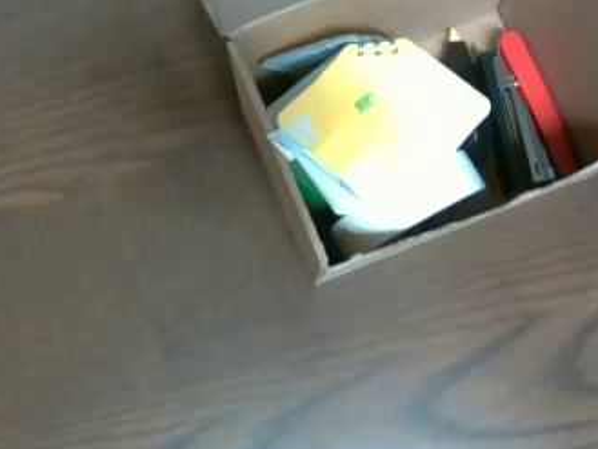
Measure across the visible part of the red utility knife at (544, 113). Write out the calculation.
Physical span ≈ 9.9 cm
Edge pixels: (505, 32), (573, 171)
Apparent span = √((573 - 505)² + (171 - 32)²) = 155 px
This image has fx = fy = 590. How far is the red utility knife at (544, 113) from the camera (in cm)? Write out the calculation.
Distance from the camera = focal length · physical span / apparent span = 590 · 9.9 / 155 = 37.7 cm
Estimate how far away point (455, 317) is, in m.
0.388
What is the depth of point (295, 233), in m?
0.383
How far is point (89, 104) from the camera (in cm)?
42.6
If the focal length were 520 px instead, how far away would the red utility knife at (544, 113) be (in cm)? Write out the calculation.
Distance from the camera = focal length · physical span / apparent span = 520 · 9.9 / 155 = 33.2 cm
